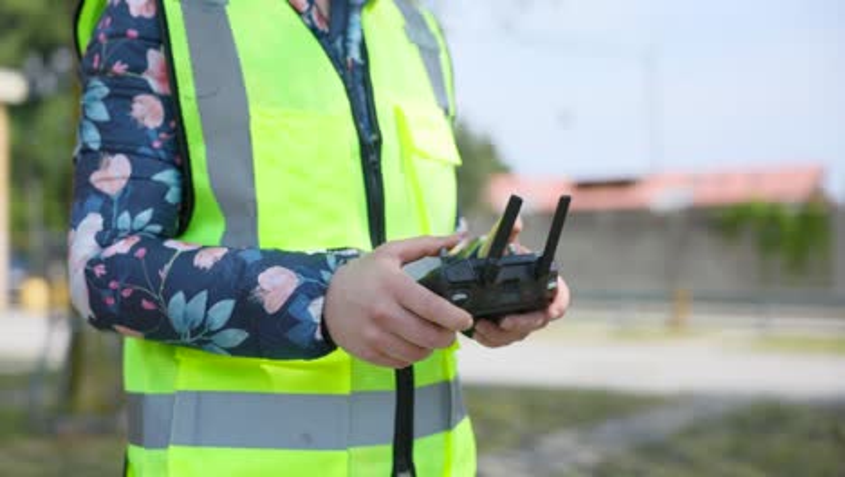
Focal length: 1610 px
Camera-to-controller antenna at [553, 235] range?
1.55 m
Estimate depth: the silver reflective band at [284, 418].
1.69 m
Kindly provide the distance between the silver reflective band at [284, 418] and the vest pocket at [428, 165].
0.37 m
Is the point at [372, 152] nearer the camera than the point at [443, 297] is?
no
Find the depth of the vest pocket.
1.88 m
